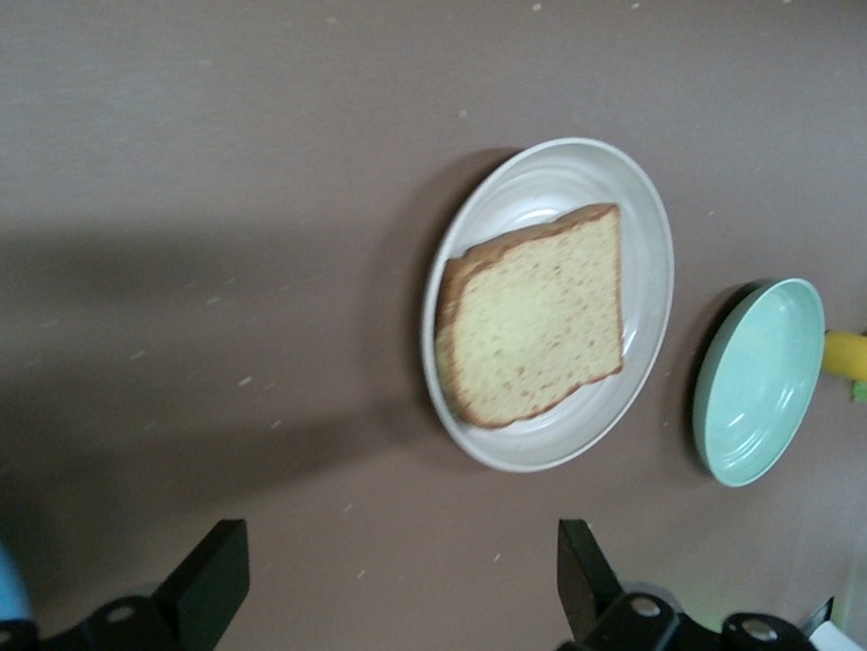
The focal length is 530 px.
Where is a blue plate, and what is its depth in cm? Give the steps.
Pixel: (763, 360)
Edge pixels: (717, 476), (798, 280)
Apparent size = sqrt((798 - 717)^2 + (476 - 280)^2) = 212 px
Actual size ≈ 19.7 cm
Distance from the camera = focal length * actual size / apparent size = 530 * 19.7 / 212 = 49.2 cm
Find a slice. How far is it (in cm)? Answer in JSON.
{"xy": [529, 311], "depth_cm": 30.3}
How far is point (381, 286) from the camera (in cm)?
27.4
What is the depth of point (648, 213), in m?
0.343
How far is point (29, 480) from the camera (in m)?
0.206
